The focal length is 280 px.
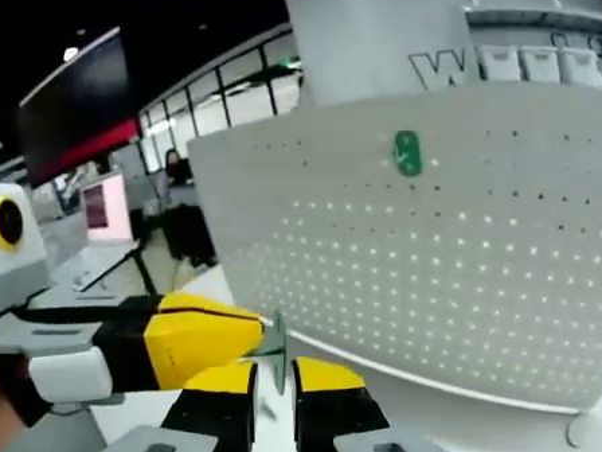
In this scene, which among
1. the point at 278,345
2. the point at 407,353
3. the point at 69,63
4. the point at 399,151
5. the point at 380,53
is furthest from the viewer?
the point at 380,53

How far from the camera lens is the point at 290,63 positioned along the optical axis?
3434mm

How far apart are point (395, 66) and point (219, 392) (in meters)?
2.811

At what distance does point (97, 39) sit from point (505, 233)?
963 millimetres

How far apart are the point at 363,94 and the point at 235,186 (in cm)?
246.5

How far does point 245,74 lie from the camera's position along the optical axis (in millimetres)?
3901

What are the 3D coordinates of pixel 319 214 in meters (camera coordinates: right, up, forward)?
(0.023, 0.014, 0.352)

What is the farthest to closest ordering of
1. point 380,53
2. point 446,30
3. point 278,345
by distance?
1. point 380,53
2. point 446,30
3. point 278,345

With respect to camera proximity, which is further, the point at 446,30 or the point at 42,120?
the point at 446,30

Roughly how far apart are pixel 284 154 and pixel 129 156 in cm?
532.9

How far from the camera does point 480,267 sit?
0.243 m

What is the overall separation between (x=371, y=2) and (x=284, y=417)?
9.910 ft

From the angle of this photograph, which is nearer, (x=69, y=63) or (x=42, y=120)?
(x=69, y=63)

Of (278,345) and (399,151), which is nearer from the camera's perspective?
(278,345)

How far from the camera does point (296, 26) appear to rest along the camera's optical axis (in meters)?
2.441

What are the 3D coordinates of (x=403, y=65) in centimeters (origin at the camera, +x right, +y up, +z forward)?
(98.1, 147.0, 221.3)

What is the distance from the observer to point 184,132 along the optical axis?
4975mm

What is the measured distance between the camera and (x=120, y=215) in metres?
0.785

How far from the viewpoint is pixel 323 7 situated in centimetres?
221.3

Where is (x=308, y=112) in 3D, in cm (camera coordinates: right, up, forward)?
(1.0, 12.6, 30.0)

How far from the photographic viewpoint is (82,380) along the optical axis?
0.223 feet

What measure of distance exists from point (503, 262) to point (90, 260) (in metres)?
1.043

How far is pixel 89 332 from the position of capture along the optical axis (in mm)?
79
